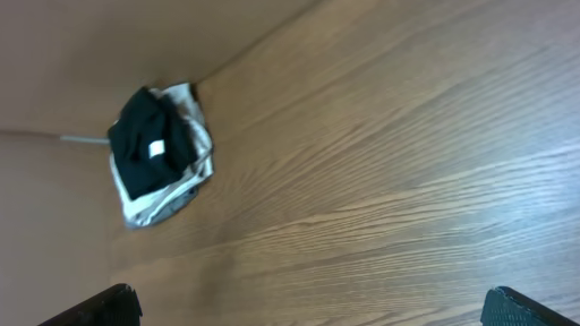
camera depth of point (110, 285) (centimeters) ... 102.9
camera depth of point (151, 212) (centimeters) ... 84.7
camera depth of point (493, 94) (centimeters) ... 45.6
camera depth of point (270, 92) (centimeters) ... 72.0
